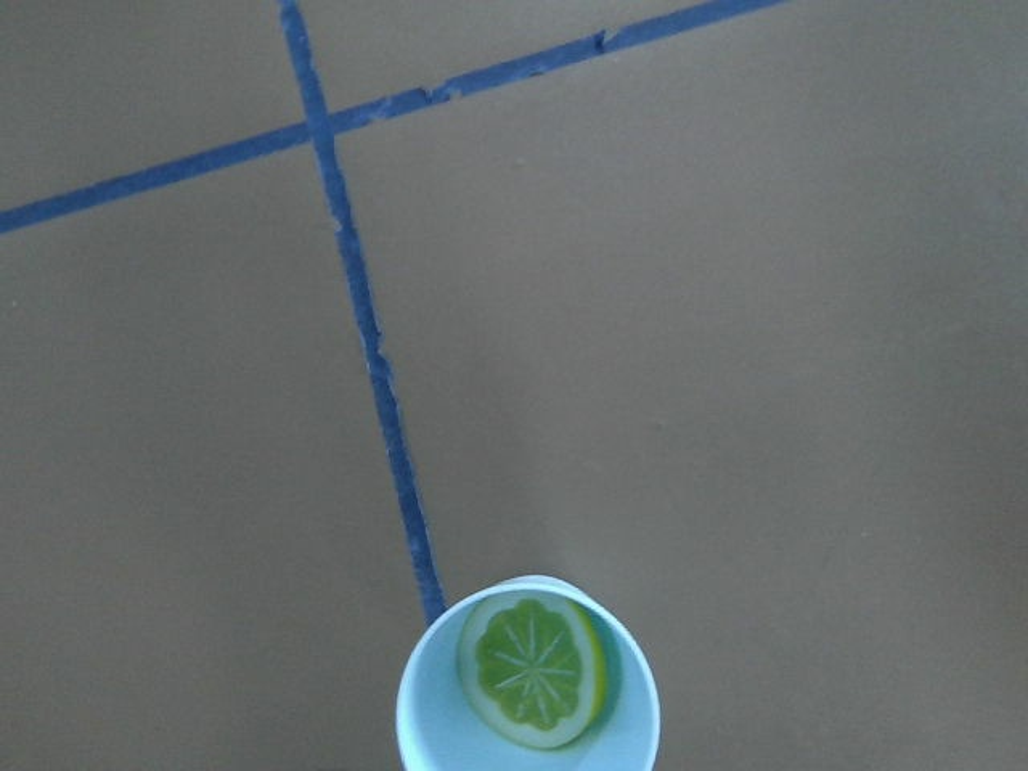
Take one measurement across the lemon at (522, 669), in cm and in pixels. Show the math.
Physical size ≈ 5.9 cm
Edge pixels: (458, 669), (606, 669)
Size in the image = 606 - 458 = 148 px
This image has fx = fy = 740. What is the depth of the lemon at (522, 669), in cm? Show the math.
Distance = focal length · physical size / size in the image = 740 · 5.9 / 148 = 29.5 cm
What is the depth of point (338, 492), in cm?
31.2
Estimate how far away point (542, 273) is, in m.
0.316
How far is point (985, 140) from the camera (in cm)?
31.1
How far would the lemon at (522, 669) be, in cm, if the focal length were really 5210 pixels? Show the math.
Distance = focal length · physical size / size in the image = 5210 · 5.9 / 148 = 207.7 cm
